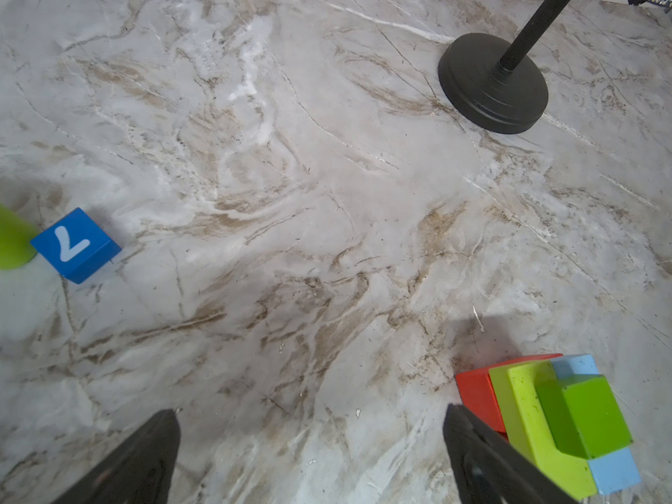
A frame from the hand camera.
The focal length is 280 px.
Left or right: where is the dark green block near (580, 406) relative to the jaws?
Pretty sure it's right.
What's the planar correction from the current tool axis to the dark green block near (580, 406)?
It's 12.8 cm right and 2.9 cm down in the gripper's frame.
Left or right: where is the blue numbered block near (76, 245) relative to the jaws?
Pretty sure it's left.
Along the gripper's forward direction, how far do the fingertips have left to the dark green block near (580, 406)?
3.0 cm more.
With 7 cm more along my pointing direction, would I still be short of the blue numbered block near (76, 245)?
Yep.
